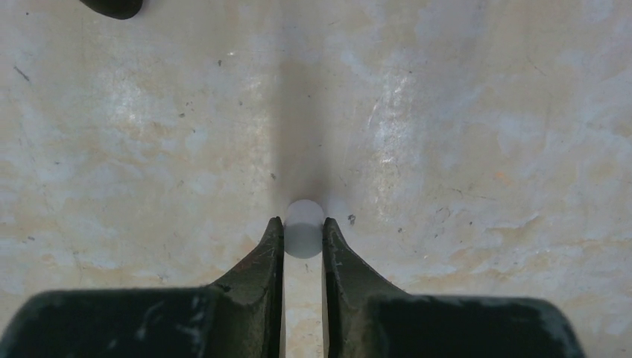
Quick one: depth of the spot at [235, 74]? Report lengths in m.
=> Maybe 0.134 metres.
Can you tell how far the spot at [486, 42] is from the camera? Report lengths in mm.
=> Roughly 130 millimetres.
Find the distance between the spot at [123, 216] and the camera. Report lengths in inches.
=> The spot at [123, 216] sits about 6.3 inches away.
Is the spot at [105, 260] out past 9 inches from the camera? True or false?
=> false
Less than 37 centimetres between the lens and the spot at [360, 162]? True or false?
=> true
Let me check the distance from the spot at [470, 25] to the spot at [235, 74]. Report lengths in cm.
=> My estimate is 9.7 centimetres.
